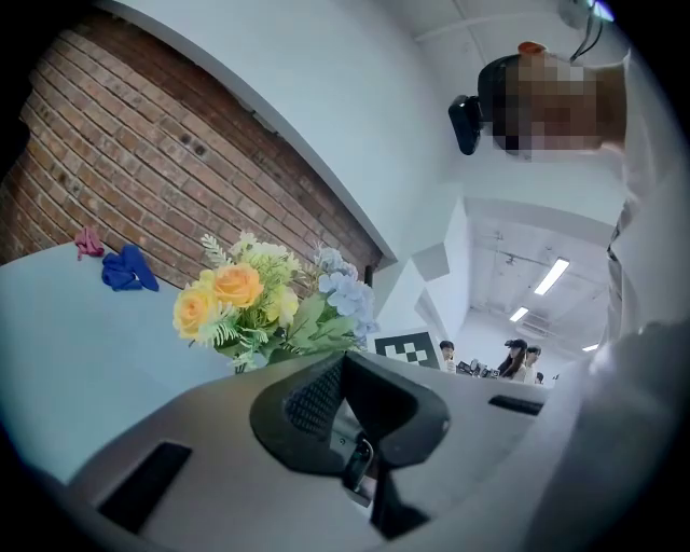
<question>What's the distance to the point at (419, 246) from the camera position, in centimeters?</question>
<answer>94.2 centimeters</answer>
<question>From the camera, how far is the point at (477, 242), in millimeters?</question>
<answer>2457 millimeters</answer>
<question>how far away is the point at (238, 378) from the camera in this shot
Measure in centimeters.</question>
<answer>6.3 centimeters</answer>
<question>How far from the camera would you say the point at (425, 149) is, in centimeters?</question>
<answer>91.2 centimeters</answer>
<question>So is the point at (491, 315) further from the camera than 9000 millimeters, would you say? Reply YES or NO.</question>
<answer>NO</answer>
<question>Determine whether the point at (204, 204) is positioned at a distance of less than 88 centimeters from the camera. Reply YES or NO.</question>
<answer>YES</answer>
